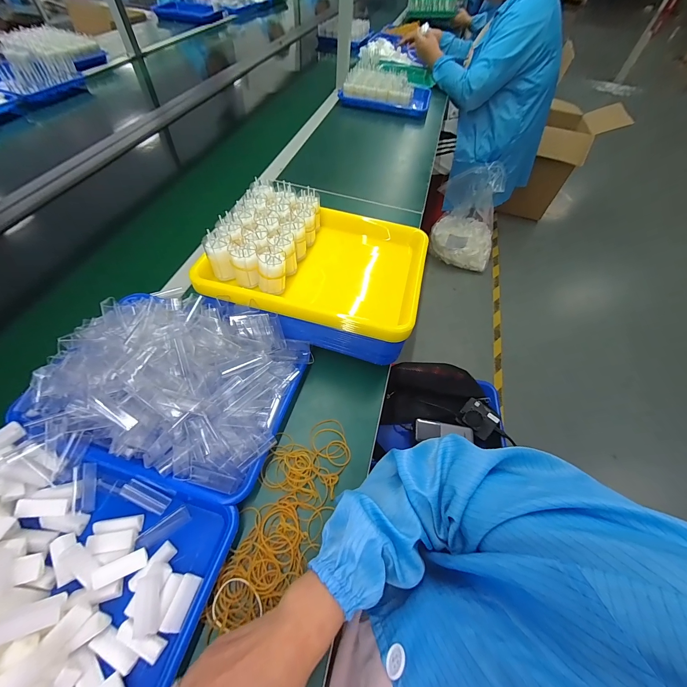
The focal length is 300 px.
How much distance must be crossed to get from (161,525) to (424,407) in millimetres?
568

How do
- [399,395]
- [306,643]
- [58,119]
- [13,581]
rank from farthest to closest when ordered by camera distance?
[58,119], [399,395], [13,581], [306,643]

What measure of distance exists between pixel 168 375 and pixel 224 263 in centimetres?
17.5

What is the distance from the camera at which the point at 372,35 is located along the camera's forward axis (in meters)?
1.615

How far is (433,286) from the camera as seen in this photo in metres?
1.741

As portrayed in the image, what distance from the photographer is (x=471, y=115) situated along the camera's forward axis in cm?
135.1

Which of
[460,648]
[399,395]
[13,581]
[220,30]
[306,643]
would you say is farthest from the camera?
[220,30]

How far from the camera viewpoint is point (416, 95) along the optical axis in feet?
3.947

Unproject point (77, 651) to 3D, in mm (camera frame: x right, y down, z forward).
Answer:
(-243, 281, 274)

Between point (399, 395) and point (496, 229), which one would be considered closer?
point (399, 395)

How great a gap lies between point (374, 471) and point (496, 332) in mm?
1319

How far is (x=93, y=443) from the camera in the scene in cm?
36.5

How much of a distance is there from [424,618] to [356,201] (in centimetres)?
82.0

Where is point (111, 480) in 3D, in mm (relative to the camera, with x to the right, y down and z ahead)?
(-284, 167, 367)

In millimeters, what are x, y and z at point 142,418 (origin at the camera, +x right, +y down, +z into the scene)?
(-242, 90, 363)

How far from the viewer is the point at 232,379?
39.4cm

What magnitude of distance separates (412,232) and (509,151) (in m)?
1.271

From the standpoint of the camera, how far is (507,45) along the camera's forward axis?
1166 millimetres

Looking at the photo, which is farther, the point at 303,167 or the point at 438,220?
the point at 438,220

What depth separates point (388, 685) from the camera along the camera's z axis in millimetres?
225

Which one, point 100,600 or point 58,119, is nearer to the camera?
point 100,600

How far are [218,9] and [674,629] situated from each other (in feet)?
9.389

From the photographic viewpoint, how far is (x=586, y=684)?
0.490ft
